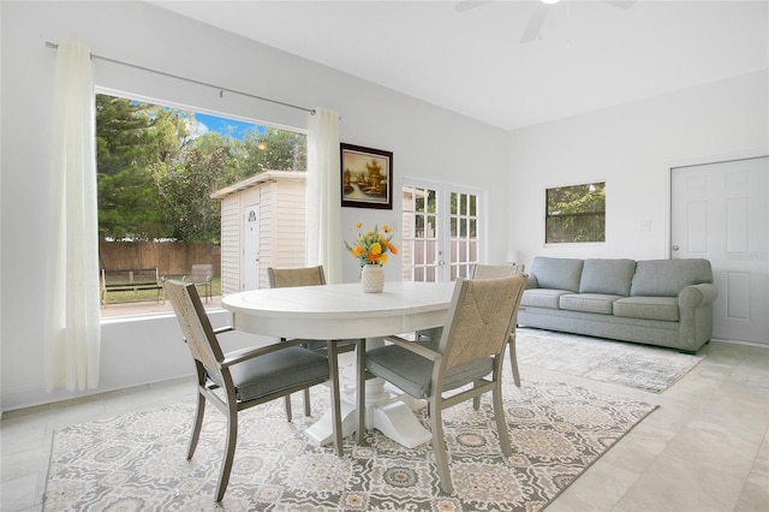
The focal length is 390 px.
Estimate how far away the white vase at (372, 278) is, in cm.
231.4
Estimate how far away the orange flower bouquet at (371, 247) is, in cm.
225.2
